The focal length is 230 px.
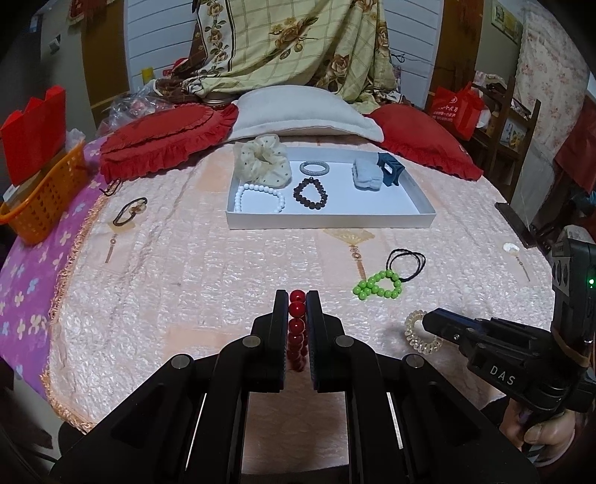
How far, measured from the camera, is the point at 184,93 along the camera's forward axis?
726 millimetres

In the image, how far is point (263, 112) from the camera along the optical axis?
0.487 meters

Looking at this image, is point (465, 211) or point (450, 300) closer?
point (450, 300)

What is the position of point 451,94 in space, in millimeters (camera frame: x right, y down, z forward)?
(926, -883, 903)

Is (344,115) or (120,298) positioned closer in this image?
(120,298)

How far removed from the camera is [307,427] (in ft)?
0.531

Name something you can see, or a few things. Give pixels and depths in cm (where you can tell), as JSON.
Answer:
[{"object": "bedspread", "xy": [186, 283], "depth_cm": 25.9}, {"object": "pillow", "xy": [306, 112], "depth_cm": 49.1}, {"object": "tray", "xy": [425, 209], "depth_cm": 36.2}, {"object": "scrunchie", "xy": [263, 160], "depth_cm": 39.8}, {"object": "bead bracelet", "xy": [378, 286]}, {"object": "small ring band", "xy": [315, 168]}]

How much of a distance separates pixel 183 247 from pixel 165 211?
0.325ft

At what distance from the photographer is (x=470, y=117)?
0.818m

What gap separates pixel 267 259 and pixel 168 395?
0.802 ft

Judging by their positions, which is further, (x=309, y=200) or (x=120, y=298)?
(x=309, y=200)

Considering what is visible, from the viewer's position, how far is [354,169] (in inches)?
16.94

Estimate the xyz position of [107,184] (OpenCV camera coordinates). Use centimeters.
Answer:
(-45.2, -14.3, 40.4)

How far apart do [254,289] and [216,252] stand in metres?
0.078

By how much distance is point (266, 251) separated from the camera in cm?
30.0

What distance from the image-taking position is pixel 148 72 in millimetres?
764

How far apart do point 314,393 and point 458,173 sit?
637mm

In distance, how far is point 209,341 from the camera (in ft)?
0.703
